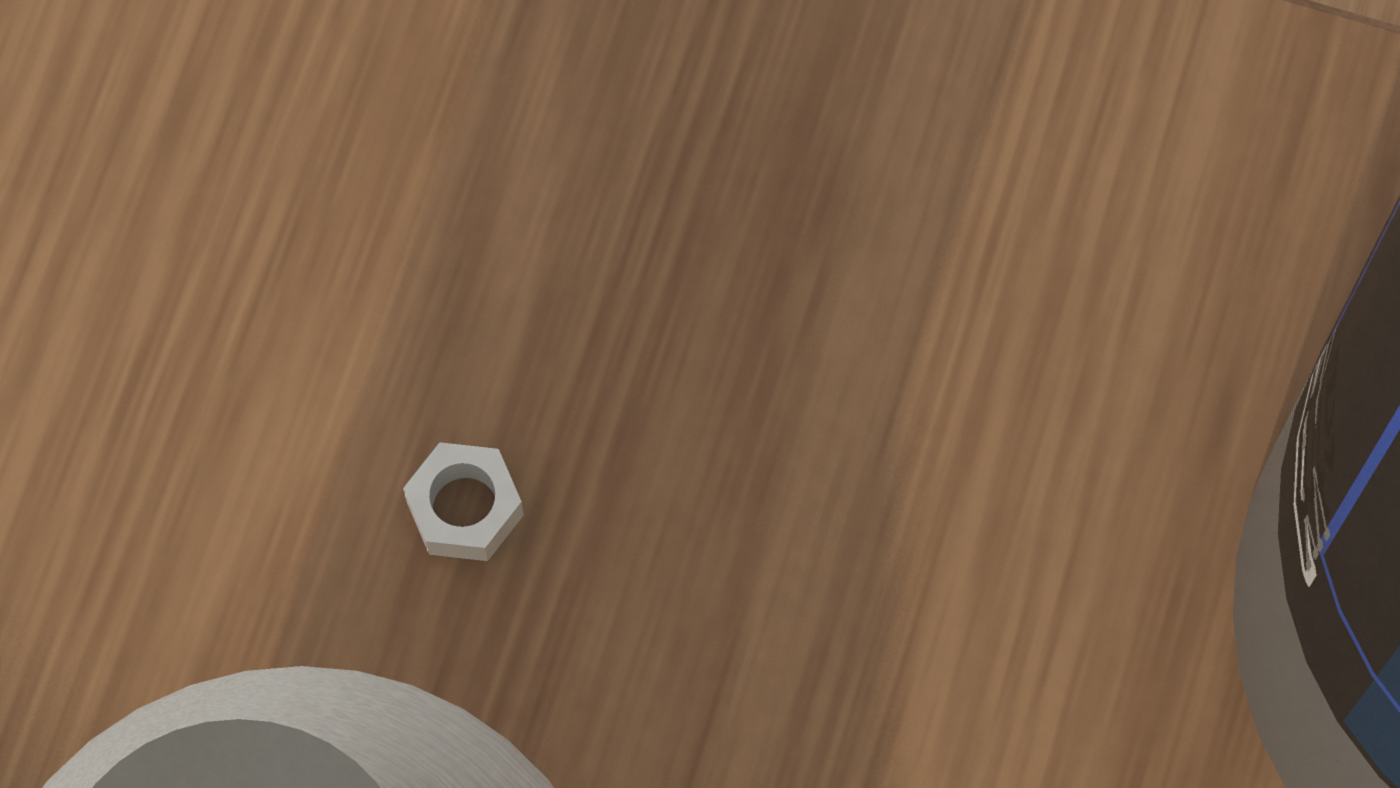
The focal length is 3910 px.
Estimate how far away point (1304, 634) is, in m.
0.44
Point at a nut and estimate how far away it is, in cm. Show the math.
Pixel: (458, 467)
Edge pixels: (439, 444), (488, 559)
Size in pixels = sqrt((488 - 439)^2 + (559 - 444)^2) = 125 px
Actual size ≈ 1.6 cm
Depth = focal length * actual size / size in pixels = 3910 * 1.6 / 125 = 50.0 cm
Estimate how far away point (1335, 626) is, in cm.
42.6
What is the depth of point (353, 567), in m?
0.49
